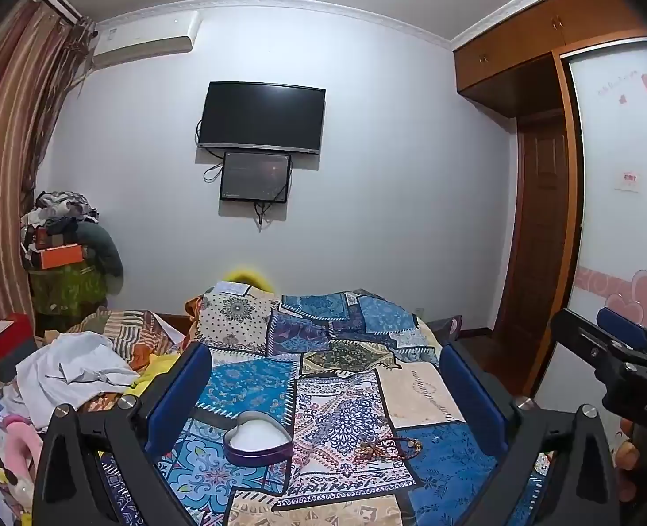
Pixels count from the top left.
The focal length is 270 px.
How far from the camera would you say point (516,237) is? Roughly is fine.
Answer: Around 1.9 m
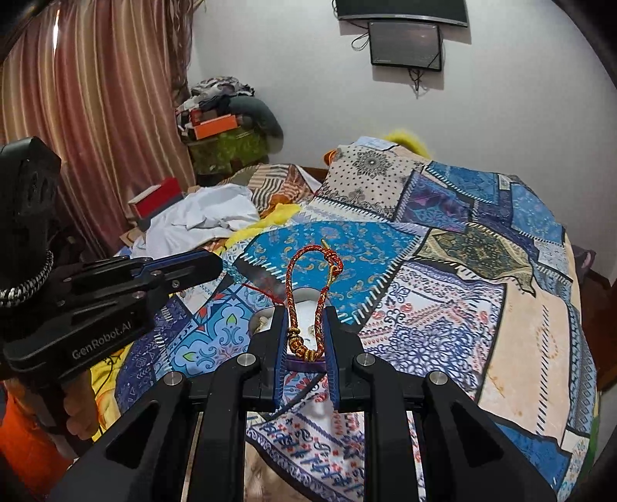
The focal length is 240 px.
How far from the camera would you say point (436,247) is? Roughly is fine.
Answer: Around 0.4 m
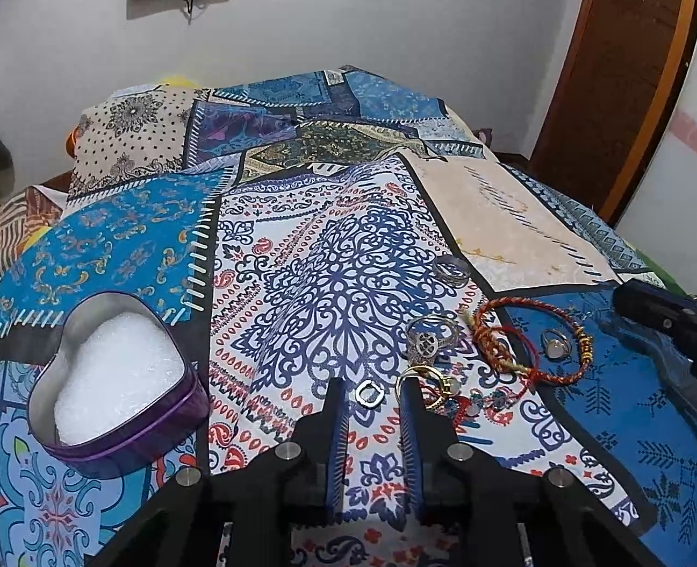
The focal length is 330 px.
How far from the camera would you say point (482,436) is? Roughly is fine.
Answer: Around 0.1 m
